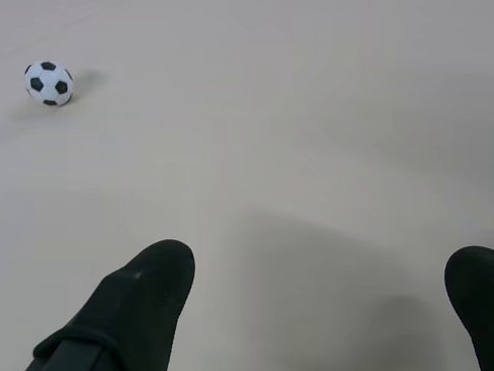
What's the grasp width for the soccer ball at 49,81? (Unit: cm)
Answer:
2.5cm
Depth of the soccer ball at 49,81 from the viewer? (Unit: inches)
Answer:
9.0in
